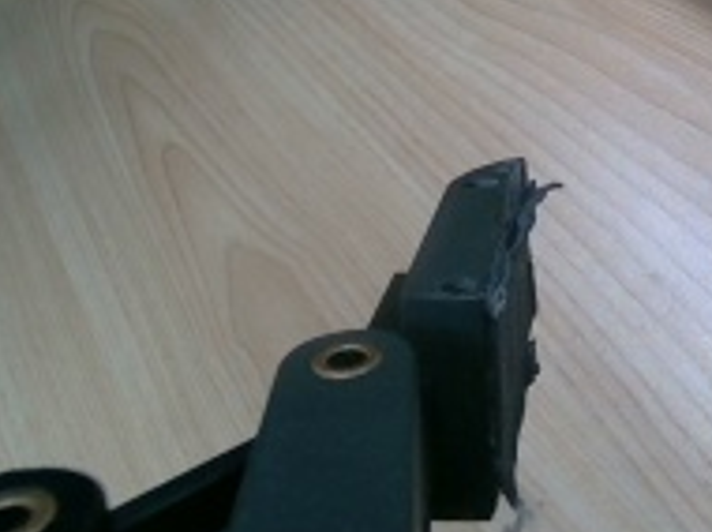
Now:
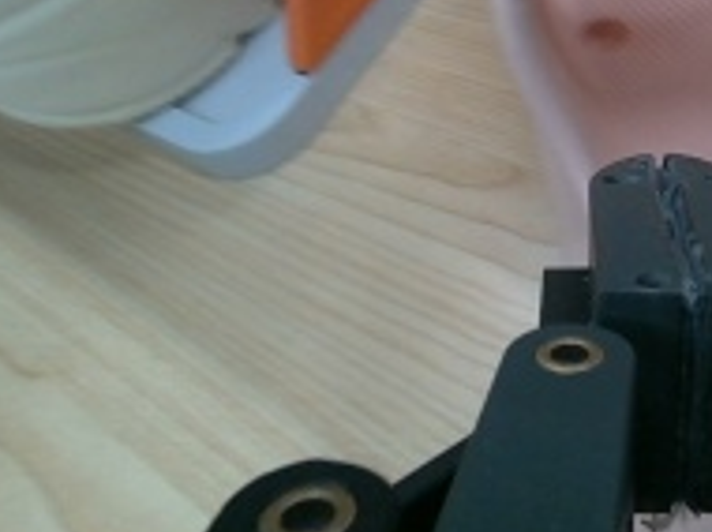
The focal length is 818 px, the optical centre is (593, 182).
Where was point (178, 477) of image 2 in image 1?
out of view
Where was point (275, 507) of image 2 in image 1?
on the gripper
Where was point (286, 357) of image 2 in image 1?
out of view
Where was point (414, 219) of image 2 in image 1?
out of view
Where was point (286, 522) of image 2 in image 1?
on the gripper
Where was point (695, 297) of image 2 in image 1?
on the gripper
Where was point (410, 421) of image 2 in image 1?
out of view
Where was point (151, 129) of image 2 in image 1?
out of view
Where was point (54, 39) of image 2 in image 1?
out of view
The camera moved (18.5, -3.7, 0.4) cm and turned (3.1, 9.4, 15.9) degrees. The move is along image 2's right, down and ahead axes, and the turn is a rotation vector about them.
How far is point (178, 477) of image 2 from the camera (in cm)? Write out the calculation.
Match in image 1: out of view, so can't triangulate
Depth ≈ 17.2 cm
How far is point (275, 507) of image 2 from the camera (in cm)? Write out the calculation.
Match in image 1: it moves with the camera, so can't triangulate
Depth ≈ 5.7 cm
